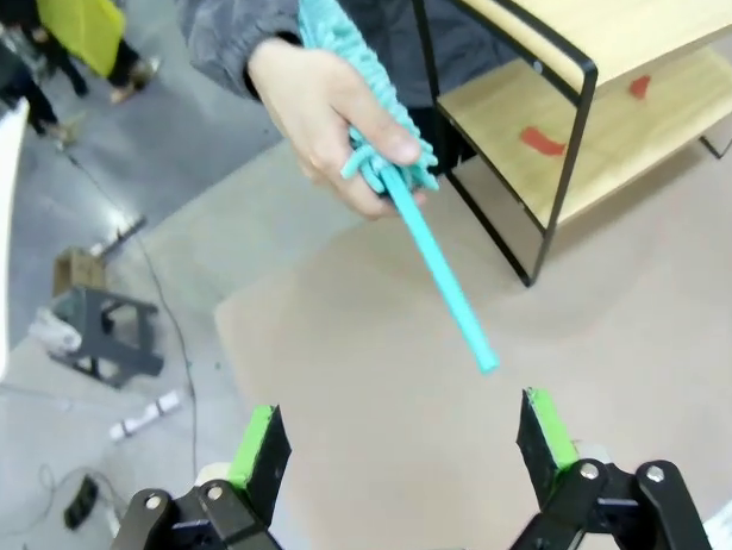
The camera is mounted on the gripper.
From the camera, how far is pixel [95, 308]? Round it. 5 feet from the camera.
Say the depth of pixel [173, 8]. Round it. 9 feet from the camera.
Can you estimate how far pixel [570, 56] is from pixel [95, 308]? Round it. It comes to 5 feet.
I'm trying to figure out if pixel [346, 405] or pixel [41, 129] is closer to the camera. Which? Going with pixel [346, 405].
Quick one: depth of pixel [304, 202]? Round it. Around 6 feet.
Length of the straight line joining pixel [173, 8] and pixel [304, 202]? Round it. 8 feet or so.
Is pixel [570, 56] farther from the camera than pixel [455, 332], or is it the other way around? Pixel [455, 332].
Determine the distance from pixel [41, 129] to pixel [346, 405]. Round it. Around 11 feet.
